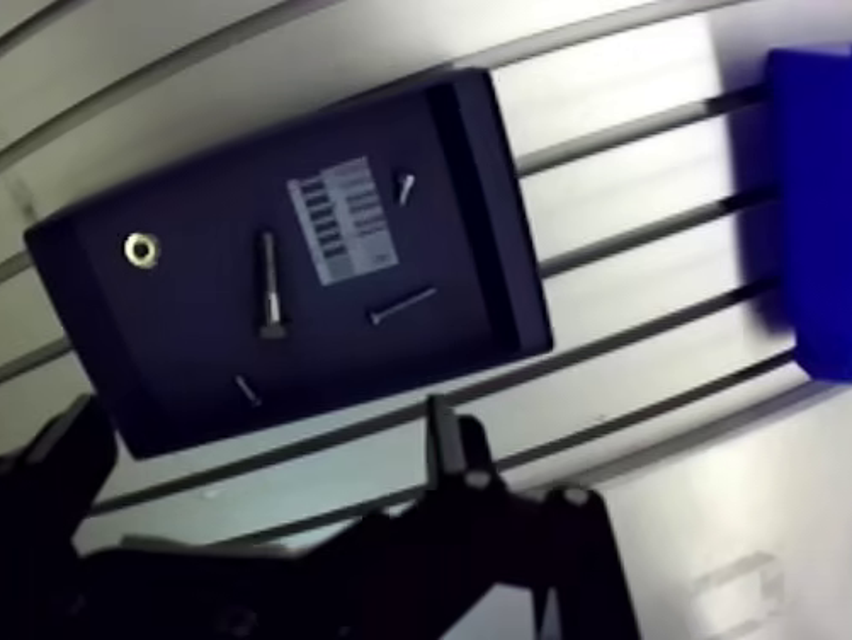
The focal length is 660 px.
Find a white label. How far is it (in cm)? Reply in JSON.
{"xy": [335, 198], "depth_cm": 27.6}
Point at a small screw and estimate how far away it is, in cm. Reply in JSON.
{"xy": [383, 314], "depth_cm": 29.4}
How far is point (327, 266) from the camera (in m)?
0.289
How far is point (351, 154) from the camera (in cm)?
26.8
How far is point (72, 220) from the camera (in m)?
0.277
